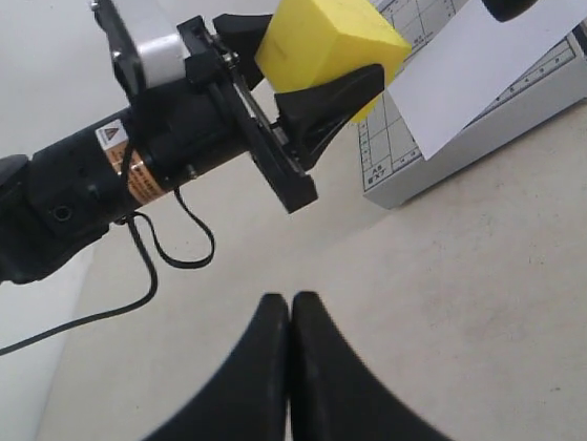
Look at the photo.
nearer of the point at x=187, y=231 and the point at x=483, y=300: The point at x=483, y=300.
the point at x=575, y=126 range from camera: 33.0cm.
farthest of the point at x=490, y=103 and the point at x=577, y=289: The point at x=490, y=103.
